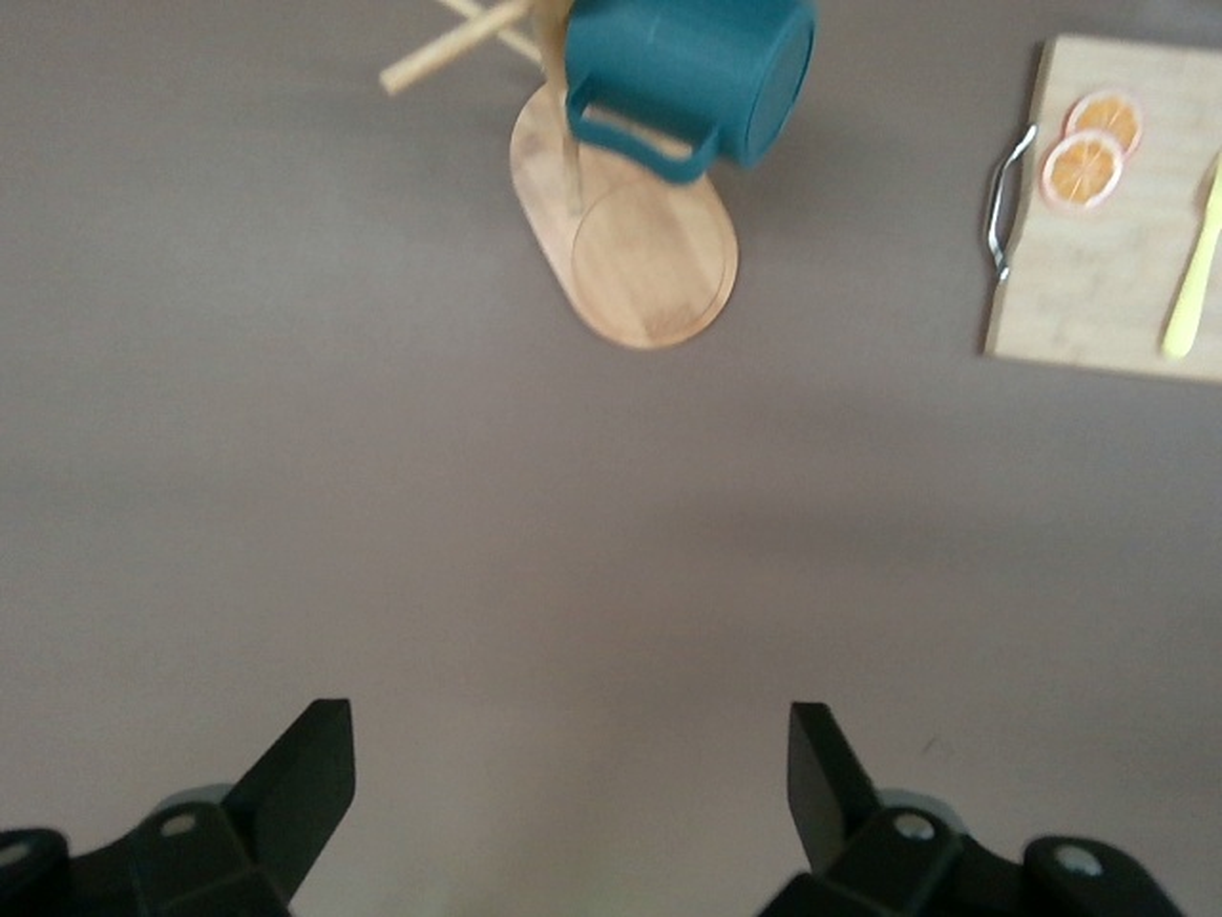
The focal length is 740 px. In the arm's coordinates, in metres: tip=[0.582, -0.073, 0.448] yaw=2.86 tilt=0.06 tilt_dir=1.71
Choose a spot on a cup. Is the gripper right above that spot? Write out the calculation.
Cup: at (707, 71)
Where the gripper would land: (592, 464)
Error right in the image: about 0.060 m
Error up in the image: about 0.211 m
Image right, in the arm's axes = (cos(yaw), sin(yaw)) = (cos(2.86), sin(2.86)) = (-0.961, 0.278)
Image up, in the arm's axes = (-sin(yaw), cos(yaw)) = (-0.278, -0.961)
Move = error right * image right + error up * image up = 0.060 * (-0.961, 0.278) + 0.211 * (-0.278, -0.961) = (-0.116, -0.186) m
New position = tip + move = (0.582, -0.073) + (-0.116, -0.186) = (0.466, -0.259) m
Length of the move = sqrt((-0.116)^2 + (-0.186)^2) = 0.219 m
Lined up (within 0.02 m)? 0.219 >= 0.02, so no
